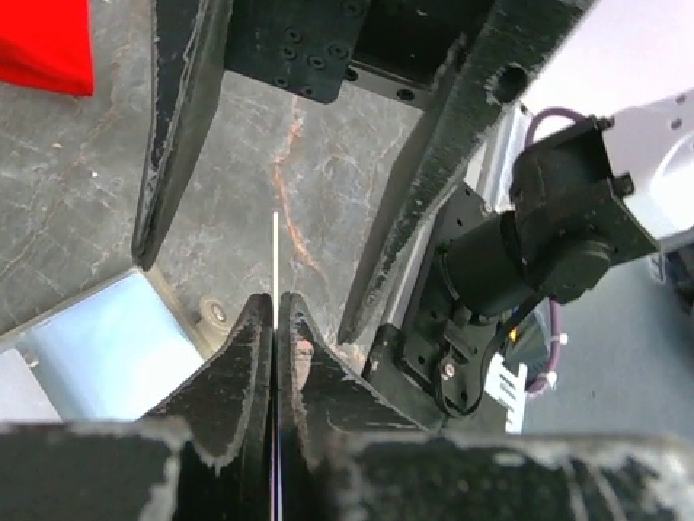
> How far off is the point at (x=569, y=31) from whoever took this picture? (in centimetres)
14.5
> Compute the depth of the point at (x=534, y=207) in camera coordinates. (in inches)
15.3
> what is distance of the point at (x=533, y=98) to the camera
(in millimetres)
699
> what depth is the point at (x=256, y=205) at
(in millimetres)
388
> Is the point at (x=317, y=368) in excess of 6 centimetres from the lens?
yes
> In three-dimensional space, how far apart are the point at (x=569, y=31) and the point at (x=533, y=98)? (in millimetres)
587
